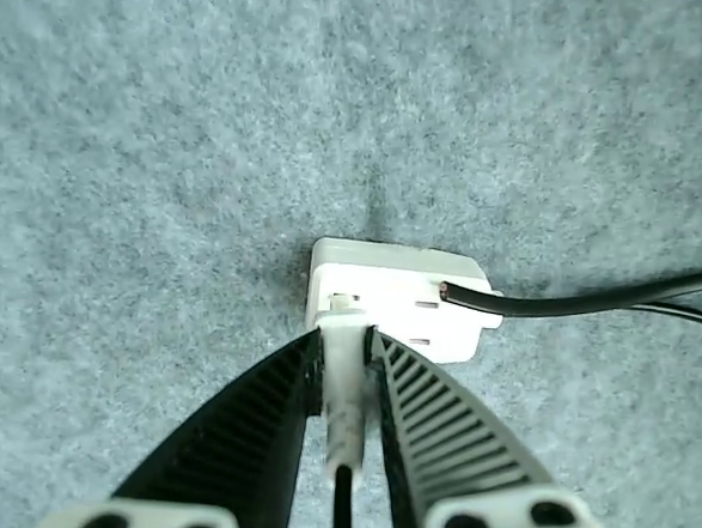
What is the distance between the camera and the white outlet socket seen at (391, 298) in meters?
0.147
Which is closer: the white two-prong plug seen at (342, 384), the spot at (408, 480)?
spot at (408, 480)
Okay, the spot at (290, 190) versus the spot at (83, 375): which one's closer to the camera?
spot at (290, 190)
